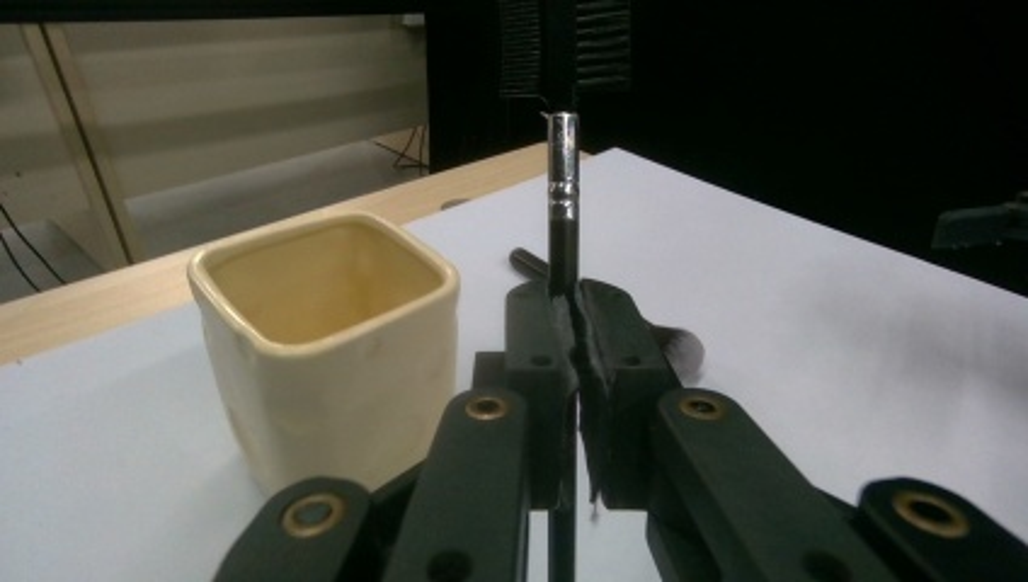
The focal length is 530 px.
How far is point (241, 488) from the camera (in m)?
0.24
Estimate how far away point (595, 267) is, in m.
0.43
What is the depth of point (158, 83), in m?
1.20
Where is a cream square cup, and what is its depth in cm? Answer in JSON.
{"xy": [326, 292], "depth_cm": 24.5}
